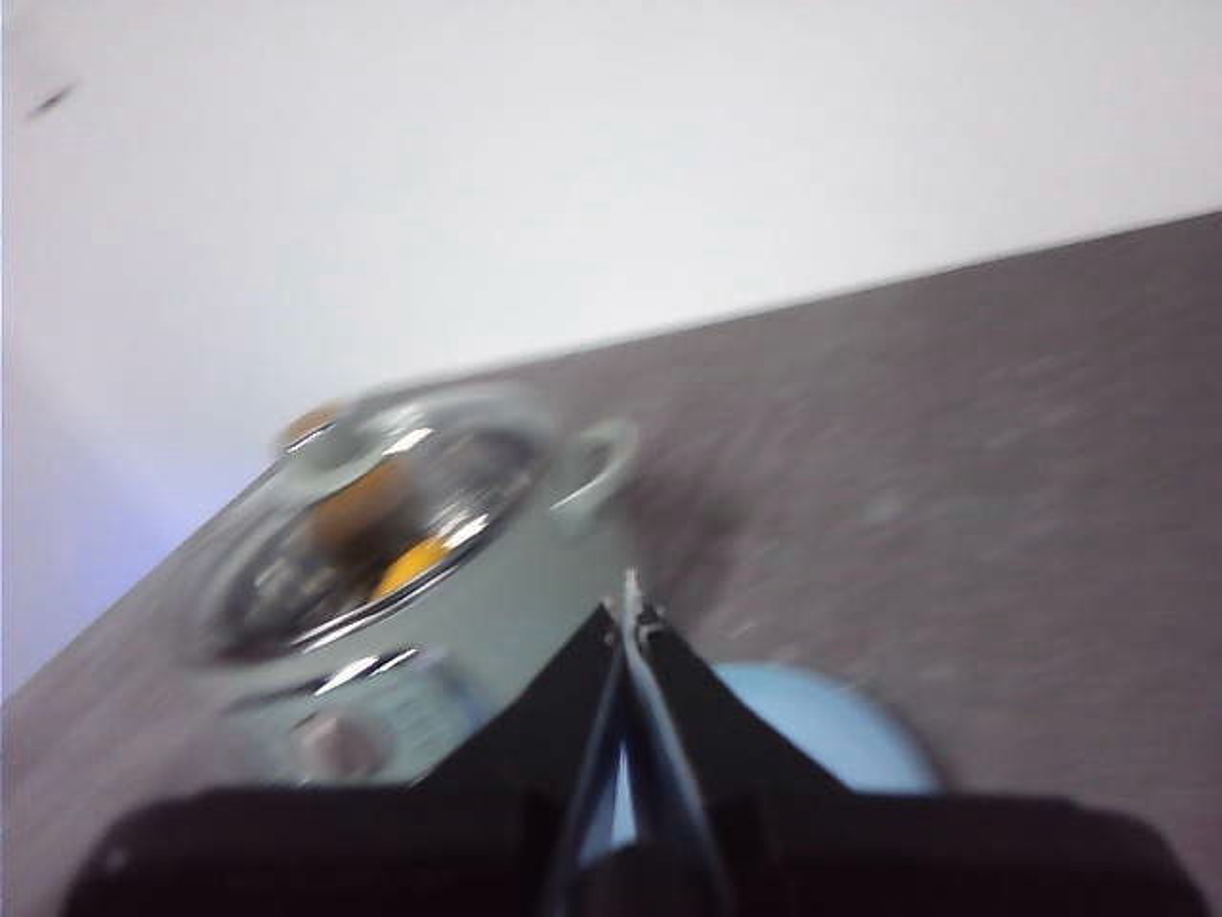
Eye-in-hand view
What is the maximum extent of the lid?
(A) 14.1 centimeters
(B) 22.6 centimeters
(C) 8.8 centimeters
(B) 22.6 centimeters
What's the depth to the lid?
(A) 117.6 centimeters
(B) 56.8 centimeters
(B) 56.8 centimeters
